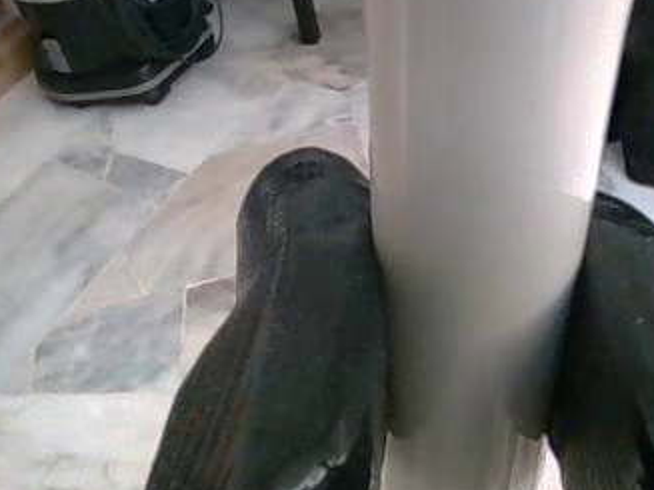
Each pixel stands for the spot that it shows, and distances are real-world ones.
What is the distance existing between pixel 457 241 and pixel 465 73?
0.016m

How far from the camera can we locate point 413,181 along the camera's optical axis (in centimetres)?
6.9

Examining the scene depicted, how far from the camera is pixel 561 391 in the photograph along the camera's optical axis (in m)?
0.082

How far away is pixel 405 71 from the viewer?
64 mm

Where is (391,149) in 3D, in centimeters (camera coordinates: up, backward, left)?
(0.8, -6.9, -0.6)

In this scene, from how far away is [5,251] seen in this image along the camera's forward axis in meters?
1.271

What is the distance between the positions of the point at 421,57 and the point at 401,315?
0.027m

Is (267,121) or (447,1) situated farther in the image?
(267,121)

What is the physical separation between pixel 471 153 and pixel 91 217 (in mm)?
1280

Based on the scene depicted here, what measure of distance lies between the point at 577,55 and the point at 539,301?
2.4cm

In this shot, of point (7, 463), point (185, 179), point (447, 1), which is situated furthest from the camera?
point (185, 179)

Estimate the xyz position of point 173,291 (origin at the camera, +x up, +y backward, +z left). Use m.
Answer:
(-0.060, -1.143, 0.206)

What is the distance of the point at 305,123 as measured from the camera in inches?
53.44

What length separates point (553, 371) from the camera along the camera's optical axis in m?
0.082

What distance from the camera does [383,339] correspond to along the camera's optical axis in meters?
0.075

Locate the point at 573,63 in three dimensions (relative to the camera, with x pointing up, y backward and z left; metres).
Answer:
(0.014, -0.061, -0.019)

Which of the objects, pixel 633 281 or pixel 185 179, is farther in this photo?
pixel 185 179

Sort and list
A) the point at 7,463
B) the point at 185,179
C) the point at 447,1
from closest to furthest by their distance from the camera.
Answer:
1. the point at 447,1
2. the point at 7,463
3. the point at 185,179

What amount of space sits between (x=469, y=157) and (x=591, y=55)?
0.013 meters

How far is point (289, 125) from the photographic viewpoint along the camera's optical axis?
53.58 inches

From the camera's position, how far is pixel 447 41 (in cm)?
6.0

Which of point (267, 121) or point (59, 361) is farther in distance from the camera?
point (267, 121)

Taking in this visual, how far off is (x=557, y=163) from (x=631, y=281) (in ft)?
0.050
